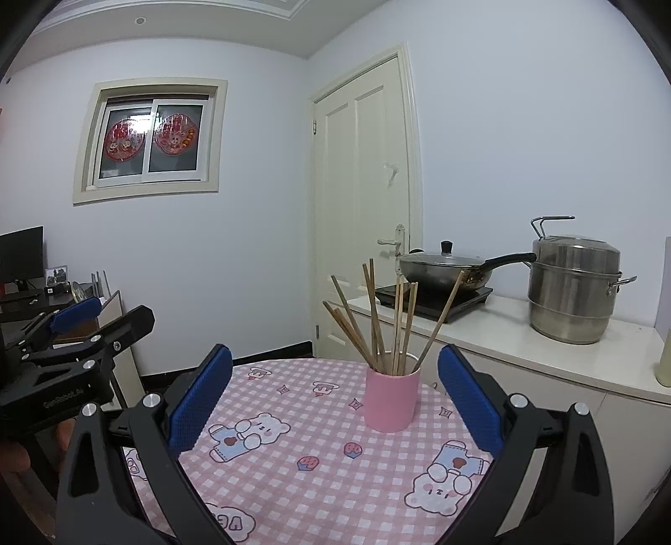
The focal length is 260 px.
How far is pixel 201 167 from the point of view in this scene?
146.9 centimetres

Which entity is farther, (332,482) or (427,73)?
(427,73)

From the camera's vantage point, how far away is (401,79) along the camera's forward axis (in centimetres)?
103.5

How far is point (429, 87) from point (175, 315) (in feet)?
6.29

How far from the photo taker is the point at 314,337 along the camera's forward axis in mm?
1980

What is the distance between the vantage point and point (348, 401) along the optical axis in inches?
16.47

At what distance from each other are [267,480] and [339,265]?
1441mm

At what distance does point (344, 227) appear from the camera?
155.8 centimetres

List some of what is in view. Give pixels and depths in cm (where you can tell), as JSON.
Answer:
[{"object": "monitor", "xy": [21, 256]}, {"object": "cream door", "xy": [365, 201], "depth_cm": 138.5}, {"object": "pink cup", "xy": [392, 398], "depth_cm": 32.1}, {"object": "white counter", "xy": [524, 348], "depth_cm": 41.7}, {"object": "steel steamer pot", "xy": [573, 289]}, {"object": "round table", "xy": [294, 482], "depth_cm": 23.9}]

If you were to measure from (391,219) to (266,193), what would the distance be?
2.952 feet

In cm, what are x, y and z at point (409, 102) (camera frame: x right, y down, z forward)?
(36.4, -83.2, 102.5)

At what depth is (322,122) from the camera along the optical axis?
161.6 centimetres

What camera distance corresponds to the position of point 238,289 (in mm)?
1650

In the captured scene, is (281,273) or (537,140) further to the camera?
(281,273)

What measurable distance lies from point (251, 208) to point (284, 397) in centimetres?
144.9

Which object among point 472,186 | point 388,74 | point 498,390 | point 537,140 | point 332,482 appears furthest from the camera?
point 388,74

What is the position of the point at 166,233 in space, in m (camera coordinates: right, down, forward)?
(-1.031, -0.247, 1.340)

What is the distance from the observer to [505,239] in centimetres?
79.7
